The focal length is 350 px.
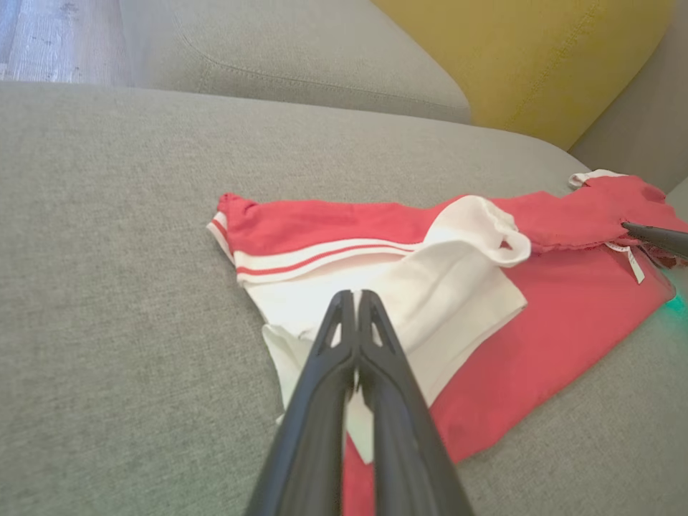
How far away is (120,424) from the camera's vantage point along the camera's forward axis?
0.399 ft

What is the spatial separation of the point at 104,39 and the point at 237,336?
1271mm

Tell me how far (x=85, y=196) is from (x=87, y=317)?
0.244 ft

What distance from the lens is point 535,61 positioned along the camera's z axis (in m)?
0.648

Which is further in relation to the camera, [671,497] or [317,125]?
[317,125]

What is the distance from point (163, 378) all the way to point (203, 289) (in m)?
0.046

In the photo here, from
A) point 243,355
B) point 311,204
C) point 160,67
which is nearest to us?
point 243,355

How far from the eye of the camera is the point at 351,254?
0.185 m

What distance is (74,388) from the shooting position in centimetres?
12.4

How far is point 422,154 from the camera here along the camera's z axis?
34.5 cm

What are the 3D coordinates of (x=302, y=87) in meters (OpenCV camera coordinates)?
(-0.056, -0.231, 0.485)

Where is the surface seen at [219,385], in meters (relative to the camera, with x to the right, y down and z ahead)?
(-0.051, 0.052, 0.141)

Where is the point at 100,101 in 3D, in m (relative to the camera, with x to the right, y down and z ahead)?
(-0.166, -0.107, 0.242)

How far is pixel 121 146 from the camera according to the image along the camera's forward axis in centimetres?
21.5

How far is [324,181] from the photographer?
0.256 meters

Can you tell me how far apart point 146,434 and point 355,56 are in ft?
1.890

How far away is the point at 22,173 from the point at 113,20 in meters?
1.293

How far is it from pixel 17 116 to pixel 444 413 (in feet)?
0.958

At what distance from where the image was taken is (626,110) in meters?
0.743

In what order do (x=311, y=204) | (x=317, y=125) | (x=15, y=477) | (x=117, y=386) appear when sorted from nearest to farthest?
(x=15, y=477) → (x=117, y=386) → (x=311, y=204) → (x=317, y=125)

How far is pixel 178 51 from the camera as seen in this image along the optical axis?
455 mm

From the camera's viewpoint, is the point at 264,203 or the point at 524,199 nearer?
the point at 264,203

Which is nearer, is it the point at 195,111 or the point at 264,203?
the point at 264,203
